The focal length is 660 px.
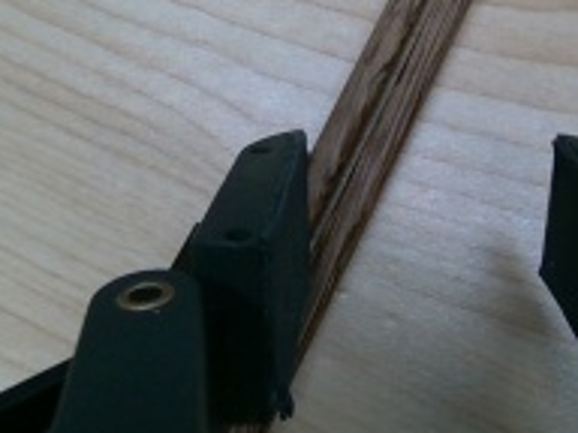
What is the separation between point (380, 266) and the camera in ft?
0.379

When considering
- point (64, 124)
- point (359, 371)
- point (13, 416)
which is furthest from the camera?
point (64, 124)

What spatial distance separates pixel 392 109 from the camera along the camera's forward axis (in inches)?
4.93

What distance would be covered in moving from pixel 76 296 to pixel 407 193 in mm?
60

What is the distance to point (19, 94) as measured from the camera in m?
0.134

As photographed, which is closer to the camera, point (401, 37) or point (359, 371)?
point (359, 371)

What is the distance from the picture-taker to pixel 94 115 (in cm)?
13.1

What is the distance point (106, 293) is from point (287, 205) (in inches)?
0.90

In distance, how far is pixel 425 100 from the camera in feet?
0.413

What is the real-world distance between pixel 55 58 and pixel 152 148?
0.030 m

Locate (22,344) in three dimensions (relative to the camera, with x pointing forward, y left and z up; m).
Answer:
(0.117, 0.043, -0.021)

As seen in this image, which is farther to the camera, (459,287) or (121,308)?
(459,287)

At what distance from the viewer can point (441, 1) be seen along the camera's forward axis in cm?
13.4

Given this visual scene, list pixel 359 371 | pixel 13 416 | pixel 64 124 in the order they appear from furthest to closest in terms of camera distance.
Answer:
pixel 64 124
pixel 359 371
pixel 13 416

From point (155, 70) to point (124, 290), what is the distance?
73 mm

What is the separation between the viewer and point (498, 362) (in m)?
0.108

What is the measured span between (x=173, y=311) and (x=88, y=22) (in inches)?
3.61

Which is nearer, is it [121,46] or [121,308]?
[121,308]

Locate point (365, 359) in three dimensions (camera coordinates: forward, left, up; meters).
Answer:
(0.110, -0.013, -0.024)

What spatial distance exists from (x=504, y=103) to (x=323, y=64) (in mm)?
37

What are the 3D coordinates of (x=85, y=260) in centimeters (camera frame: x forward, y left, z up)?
(12.1, 3.5, -0.7)

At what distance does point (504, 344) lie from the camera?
0.358ft

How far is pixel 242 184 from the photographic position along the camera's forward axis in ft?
0.275
